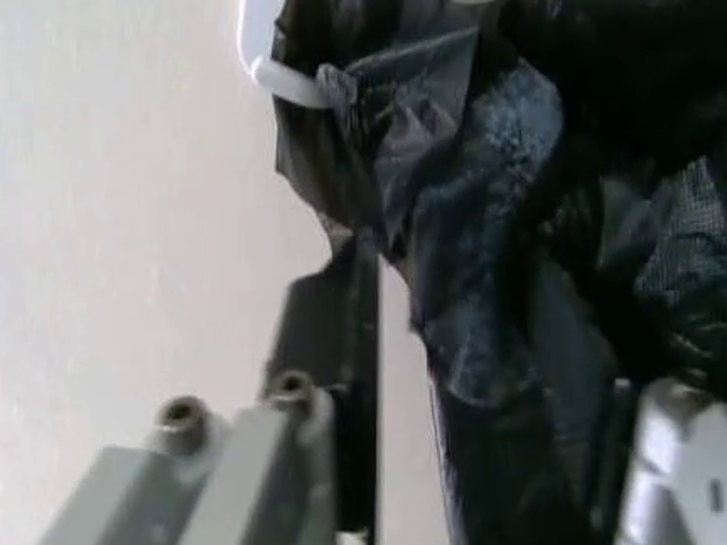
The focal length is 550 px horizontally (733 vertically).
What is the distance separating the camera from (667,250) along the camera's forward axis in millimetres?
123

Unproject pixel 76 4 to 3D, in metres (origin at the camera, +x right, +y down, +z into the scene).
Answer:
(-0.110, -0.077, 0.210)

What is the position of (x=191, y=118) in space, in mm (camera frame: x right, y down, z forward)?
(-67, -45, 213)

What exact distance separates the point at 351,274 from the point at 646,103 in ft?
0.251

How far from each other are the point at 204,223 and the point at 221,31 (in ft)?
0.222

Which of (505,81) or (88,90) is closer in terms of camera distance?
(505,81)

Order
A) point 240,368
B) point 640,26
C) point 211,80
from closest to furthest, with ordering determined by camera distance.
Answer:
point 640,26 → point 211,80 → point 240,368

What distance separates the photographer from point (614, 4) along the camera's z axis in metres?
0.120

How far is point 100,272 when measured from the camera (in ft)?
0.918

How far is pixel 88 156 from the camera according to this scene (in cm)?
24.5

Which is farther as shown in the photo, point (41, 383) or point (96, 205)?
point (41, 383)

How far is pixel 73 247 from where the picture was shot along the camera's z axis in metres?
0.279

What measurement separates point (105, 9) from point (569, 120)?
0.563ft

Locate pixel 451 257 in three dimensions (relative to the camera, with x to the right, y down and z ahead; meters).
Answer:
(0.021, -0.003, 0.128)

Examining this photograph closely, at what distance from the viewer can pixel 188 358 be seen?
28.3 cm

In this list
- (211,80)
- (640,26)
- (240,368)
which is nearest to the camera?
(640,26)

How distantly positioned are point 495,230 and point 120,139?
174mm

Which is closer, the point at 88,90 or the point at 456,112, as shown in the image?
the point at 456,112

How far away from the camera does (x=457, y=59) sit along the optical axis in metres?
0.128

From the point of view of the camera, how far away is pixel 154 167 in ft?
0.760

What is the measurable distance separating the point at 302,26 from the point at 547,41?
2.39 inches

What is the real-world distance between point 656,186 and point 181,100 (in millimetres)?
167

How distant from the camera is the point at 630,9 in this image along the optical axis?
11.9cm
